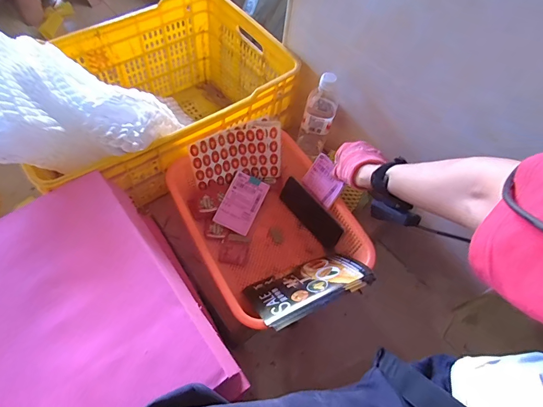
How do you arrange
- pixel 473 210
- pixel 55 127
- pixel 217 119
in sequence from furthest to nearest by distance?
1. pixel 217 119
2. pixel 55 127
3. pixel 473 210

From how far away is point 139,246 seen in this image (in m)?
0.53

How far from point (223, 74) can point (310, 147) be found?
14.66 inches

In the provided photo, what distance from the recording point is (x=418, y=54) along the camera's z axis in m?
0.59

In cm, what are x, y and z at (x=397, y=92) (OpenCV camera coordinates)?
(21.5, -19.2, 65.2)

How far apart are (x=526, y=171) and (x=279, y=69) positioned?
0.65 m

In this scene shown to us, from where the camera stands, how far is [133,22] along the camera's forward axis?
0.85 m

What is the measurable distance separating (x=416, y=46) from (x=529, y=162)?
0.36 m

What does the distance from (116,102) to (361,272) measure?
0.52 metres

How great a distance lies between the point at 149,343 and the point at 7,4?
140.4cm

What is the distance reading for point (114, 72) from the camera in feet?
2.98

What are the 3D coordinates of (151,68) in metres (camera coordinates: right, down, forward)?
(-0.326, -0.365, 0.970)

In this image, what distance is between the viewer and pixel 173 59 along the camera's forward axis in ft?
3.27

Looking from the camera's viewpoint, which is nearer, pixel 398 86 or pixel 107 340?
pixel 107 340

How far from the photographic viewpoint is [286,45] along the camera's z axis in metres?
0.81

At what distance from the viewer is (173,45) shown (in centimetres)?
96.5

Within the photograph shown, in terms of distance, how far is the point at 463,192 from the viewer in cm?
39.1

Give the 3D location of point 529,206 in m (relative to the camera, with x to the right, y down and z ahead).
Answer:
(0.170, 0.002, 0.259)

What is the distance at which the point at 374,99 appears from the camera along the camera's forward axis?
69.3 cm

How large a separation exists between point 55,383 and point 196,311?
19.4 cm

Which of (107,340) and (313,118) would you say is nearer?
(107,340)

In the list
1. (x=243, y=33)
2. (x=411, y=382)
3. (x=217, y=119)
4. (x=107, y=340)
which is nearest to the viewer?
(x=411, y=382)
